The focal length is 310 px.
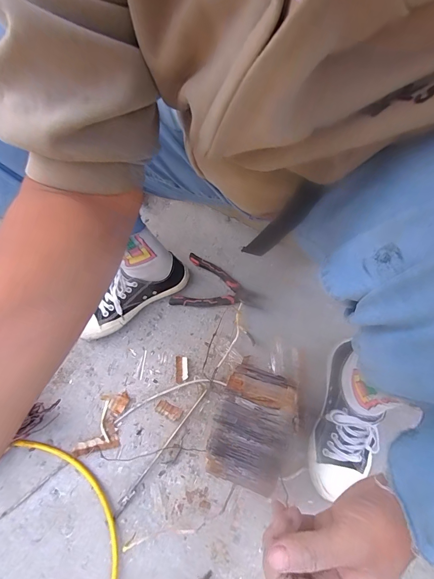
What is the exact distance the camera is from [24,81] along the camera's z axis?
0.192m

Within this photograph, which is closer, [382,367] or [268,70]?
[268,70]

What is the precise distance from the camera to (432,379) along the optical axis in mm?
179

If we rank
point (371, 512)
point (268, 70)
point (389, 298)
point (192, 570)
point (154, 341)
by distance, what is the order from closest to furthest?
point (268, 70)
point (389, 298)
point (371, 512)
point (192, 570)
point (154, 341)

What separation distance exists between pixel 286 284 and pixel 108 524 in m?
0.517

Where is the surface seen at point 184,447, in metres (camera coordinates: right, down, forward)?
(-0.056, 0.274, 0.546)

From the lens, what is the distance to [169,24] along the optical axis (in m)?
0.175

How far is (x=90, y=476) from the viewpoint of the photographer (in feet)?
1.743

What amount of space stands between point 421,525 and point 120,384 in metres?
0.504

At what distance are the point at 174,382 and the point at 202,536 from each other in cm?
24.1

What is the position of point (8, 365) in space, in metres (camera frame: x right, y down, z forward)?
(-0.119, 0.043, 0.178)

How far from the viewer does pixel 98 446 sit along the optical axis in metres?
0.551

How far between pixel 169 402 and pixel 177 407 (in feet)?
0.057

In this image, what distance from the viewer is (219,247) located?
708 millimetres

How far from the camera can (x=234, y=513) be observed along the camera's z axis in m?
0.503

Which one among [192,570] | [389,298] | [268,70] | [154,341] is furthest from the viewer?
[154,341]

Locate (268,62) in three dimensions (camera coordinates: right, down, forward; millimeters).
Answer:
(24, -105, 146)

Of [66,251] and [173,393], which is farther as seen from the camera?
[173,393]

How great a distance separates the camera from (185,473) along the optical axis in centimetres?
53.1

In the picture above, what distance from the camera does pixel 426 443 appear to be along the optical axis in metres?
0.236

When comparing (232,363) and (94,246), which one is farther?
(232,363)

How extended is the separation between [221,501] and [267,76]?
569mm
